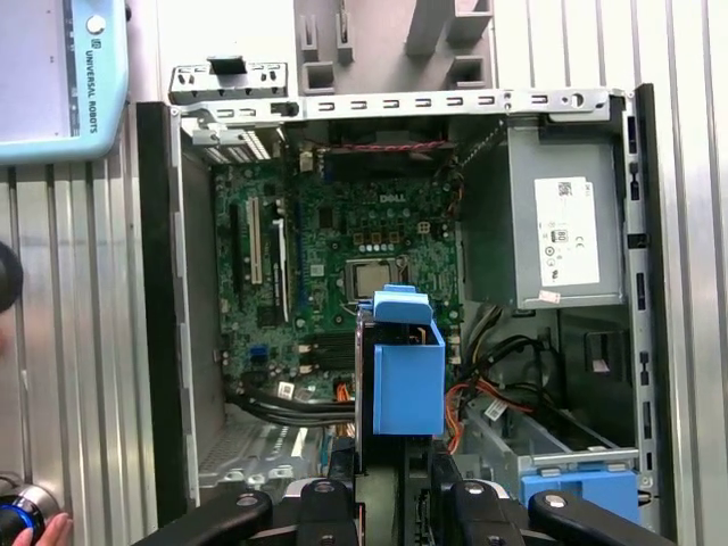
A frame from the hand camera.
the surface at x=160, y=279 depth value	30.0 centimeters
measured depth of the pale blue box at x=52, y=90	43.5 centimeters
foreground pick, the surface at x=460, y=486 vs the surface at x=60, y=440	The surface at x=460, y=486
the disk end-on at x=405, y=377 camera range	12.4 centimeters
depth to the surface at x=367, y=496	13.2 centimeters
